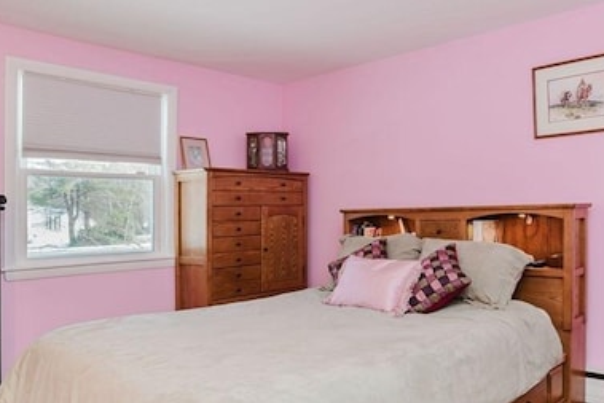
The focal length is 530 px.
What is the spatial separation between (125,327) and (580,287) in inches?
99.3

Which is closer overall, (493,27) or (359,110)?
(493,27)

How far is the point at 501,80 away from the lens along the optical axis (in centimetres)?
352

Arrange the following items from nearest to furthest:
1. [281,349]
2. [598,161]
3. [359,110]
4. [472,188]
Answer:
[281,349] < [598,161] < [472,188] < [359,110]

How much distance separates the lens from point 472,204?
3640mm

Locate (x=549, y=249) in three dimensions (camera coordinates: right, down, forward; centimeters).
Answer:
(155, 30, 318)

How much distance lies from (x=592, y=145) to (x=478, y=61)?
39.5 inches

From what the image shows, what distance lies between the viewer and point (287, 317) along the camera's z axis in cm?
273

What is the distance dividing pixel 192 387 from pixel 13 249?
8.48 ft

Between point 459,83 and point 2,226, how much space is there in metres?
3.20

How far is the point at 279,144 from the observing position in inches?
188

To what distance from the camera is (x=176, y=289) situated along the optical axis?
4.47 metres

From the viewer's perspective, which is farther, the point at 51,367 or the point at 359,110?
the point at 359,110

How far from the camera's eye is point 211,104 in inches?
186

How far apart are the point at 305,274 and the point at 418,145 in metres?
1.60

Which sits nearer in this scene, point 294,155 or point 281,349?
point 281,349

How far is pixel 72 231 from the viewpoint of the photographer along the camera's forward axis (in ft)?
13.4

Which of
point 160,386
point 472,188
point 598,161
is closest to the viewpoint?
point 160,386

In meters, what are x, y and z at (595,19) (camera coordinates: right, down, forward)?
(1.78, -1.11, 3.07)

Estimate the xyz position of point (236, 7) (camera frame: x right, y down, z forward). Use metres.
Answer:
(-0.38, -1.16, 3.30)

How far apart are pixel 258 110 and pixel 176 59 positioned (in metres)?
0.90

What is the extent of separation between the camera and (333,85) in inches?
186

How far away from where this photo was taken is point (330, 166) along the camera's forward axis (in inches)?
187
